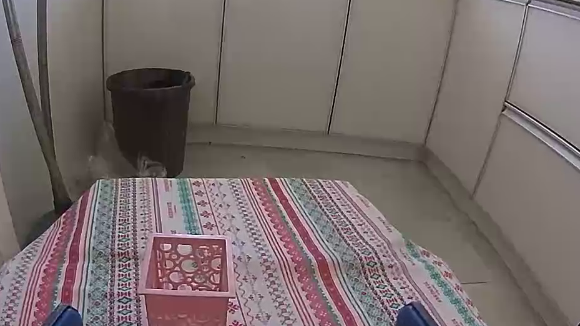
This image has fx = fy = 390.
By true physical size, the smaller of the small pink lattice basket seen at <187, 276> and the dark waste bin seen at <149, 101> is the small pink lattice basket.
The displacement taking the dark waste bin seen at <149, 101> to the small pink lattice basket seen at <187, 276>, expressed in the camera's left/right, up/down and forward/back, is 19.1 cm to the right, 33.5 cm down and 61.5 cm back.
